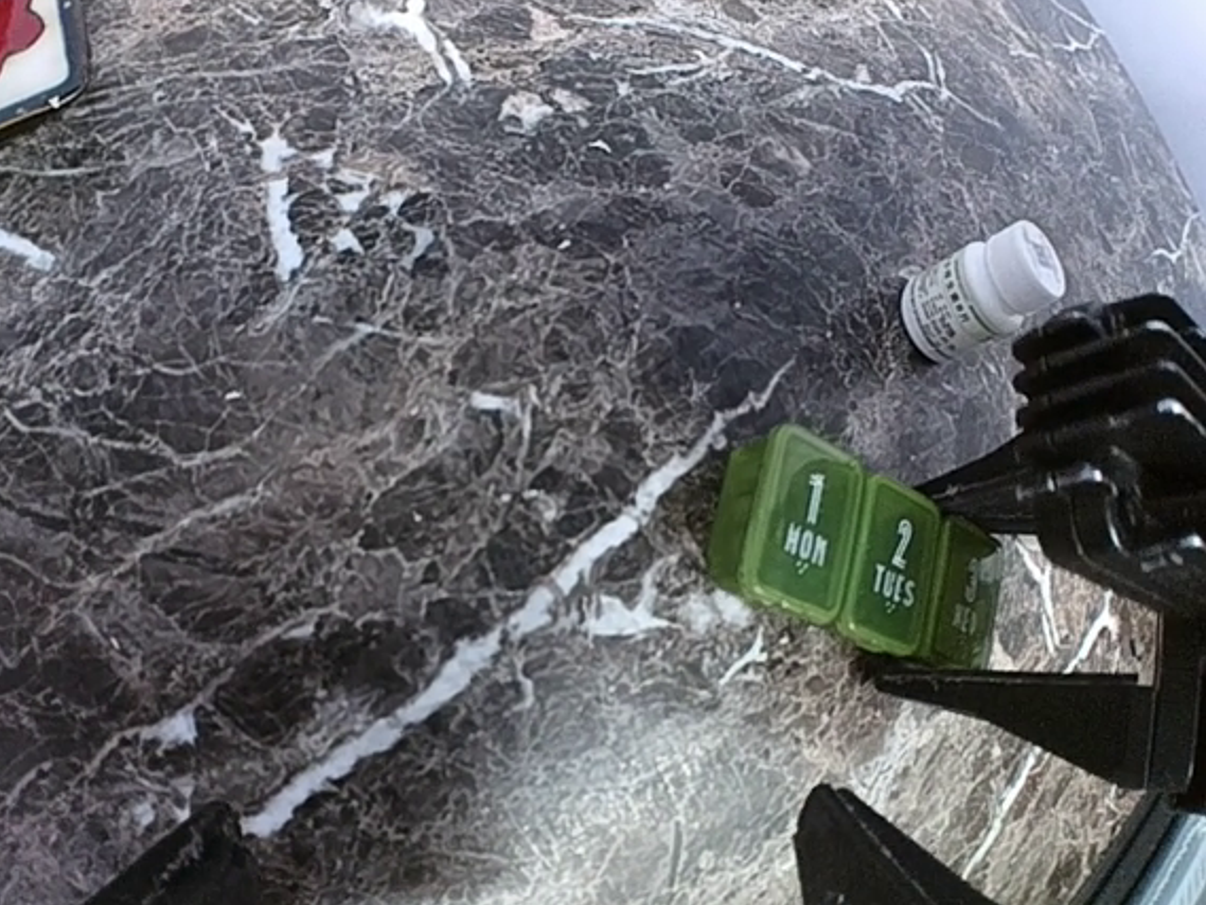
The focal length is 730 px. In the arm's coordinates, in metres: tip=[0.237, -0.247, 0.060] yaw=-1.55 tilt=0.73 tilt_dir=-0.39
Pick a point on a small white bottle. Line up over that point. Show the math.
Small white bottle: pixel (978, 295)
Spot straight below the gripper: (448, 779)
Offset right in the picture ≈ 0.146 m
Offset up in the picture ≈ 0.117 m
Picture right, in the arm's axes = (cos(yaw), sin(yaw)) = (cos(-1.55), sin(-1.55)) = (0.021, -1.000)
Picture up, in the arm's axes = (-sin(yaw), cos(yaw)) = (1.000, 0.021)
Move = offset right * picture right + offset up * picture up = 0.146 * (0.021, -1.000) + 0.117 * (1.000, 0.021) = (0.120, -0.144) m
Goal = tip + move = (0.237, -0.247) + (0.120, -0.144) = (0.357, -0.391) m
Length of the move = sqrt(0.120^2 + (-0.144)^2) = 0.187 m
Lined up already (within 0.02 m)? 0.187 >= 0.02, so no
